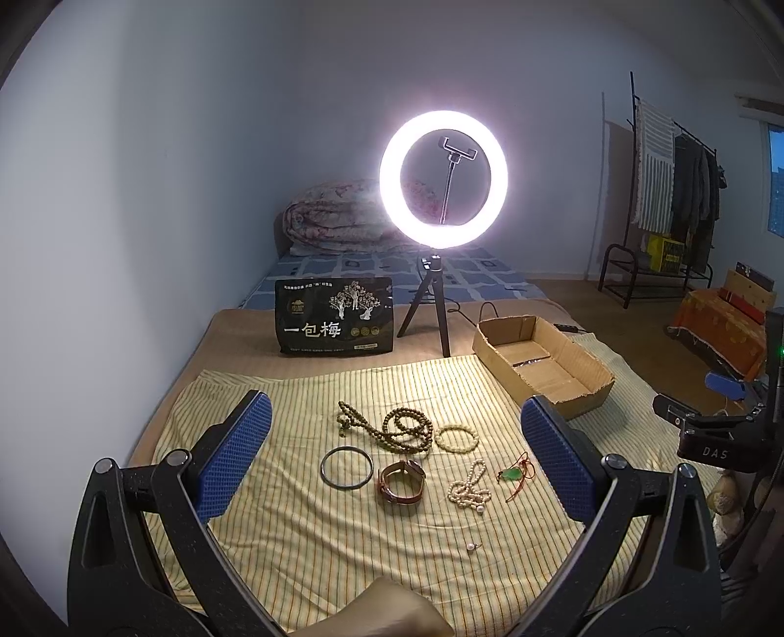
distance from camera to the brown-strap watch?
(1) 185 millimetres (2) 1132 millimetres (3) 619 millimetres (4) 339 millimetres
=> 4
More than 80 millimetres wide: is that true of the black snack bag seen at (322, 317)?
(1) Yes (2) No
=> 1
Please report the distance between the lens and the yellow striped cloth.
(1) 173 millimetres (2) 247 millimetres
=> 2
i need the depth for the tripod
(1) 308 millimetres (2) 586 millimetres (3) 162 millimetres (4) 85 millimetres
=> 2
